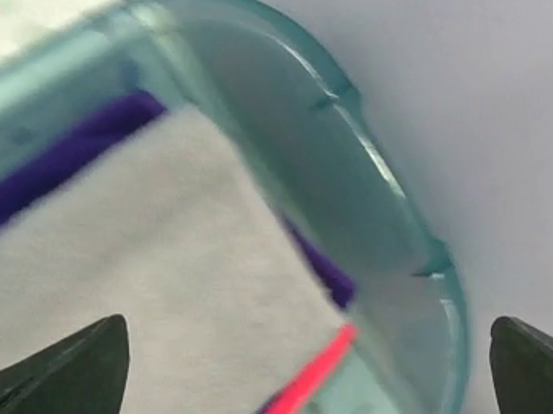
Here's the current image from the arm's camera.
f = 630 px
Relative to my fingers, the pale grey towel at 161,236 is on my left.
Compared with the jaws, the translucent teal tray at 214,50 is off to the left.
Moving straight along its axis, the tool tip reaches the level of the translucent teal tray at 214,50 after 17 cm.
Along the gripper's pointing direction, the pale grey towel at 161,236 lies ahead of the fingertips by 10 cm.
